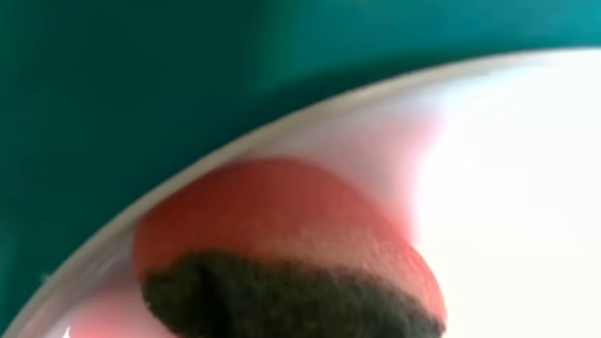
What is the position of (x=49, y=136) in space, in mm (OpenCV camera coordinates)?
(-38, -5, 67)

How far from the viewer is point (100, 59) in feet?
0.212

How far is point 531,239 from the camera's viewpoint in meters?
0.094

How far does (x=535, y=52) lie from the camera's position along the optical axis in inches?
3.07

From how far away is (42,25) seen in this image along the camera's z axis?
0.199 feet

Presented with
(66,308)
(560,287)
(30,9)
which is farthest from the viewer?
(560,287)

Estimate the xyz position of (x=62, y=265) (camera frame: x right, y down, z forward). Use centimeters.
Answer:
(-4.2, 1.7, 7.7)

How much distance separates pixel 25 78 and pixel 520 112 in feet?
0.255

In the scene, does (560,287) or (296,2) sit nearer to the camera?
(296,2)

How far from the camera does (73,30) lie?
62 millimetres

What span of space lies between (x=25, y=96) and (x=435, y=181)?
0.068 m

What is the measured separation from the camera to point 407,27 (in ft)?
0.236

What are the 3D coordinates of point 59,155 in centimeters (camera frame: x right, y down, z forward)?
(-3.7, -0.2, 6.9)

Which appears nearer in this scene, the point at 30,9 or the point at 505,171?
the point at 30,9

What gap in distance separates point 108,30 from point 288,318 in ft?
0.163

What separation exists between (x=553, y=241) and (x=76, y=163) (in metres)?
0.089

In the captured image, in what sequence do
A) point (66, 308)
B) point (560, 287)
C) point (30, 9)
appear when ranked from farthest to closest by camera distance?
point (560, 287)
point (66, 308)
point (30, 9)

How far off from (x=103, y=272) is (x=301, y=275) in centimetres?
3.6

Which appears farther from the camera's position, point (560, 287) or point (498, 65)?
point (560, 287)

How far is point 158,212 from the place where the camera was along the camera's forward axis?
0.252ft

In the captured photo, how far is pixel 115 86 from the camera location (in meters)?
0.067

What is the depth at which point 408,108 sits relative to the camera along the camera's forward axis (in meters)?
0.078

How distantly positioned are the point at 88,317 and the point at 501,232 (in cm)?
8.0
